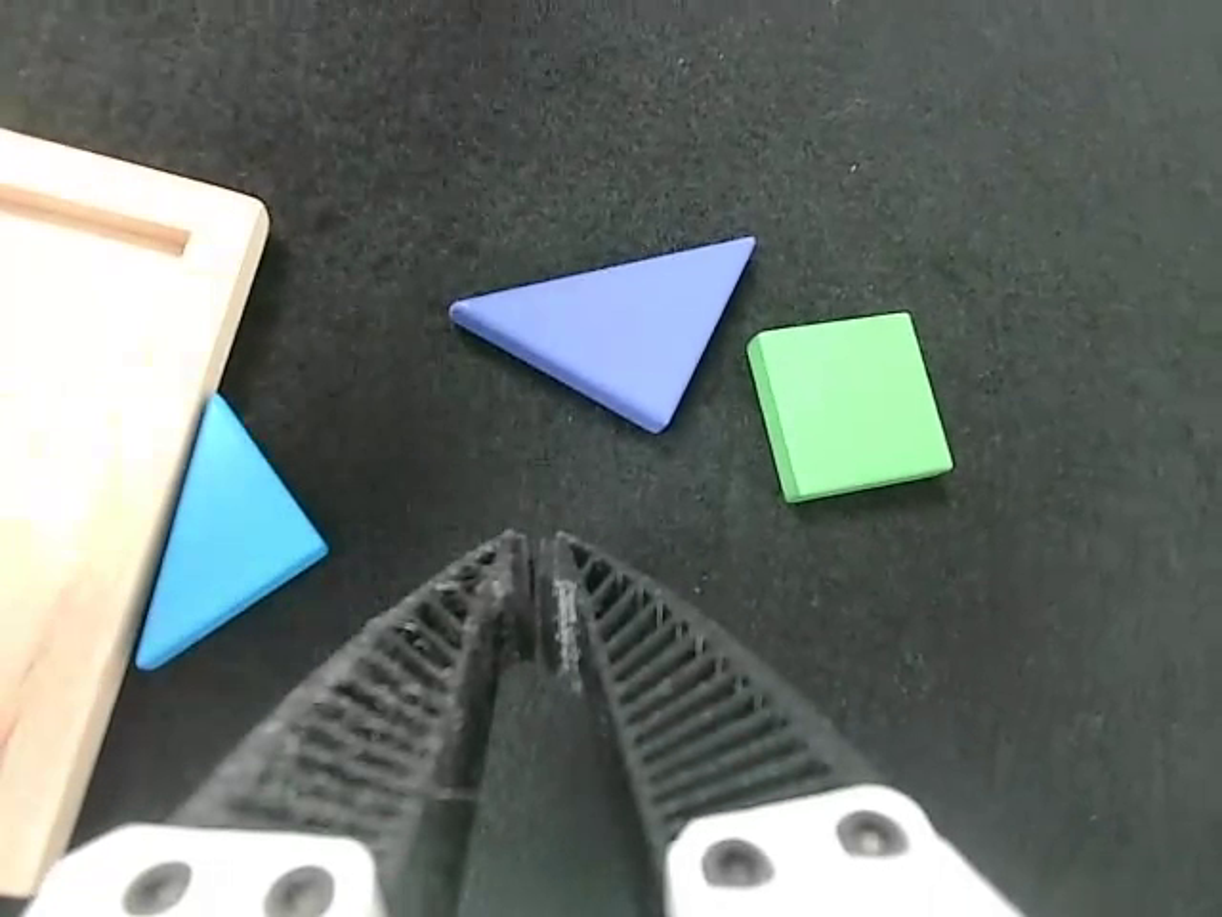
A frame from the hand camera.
**If the picture were rotated 90 degrees to the left, would the green square sit below or above the purple triangle?**
above

**Of the green square and the purple triangle, how many sit further left in the photo than the purple triangle: one or none?**
none

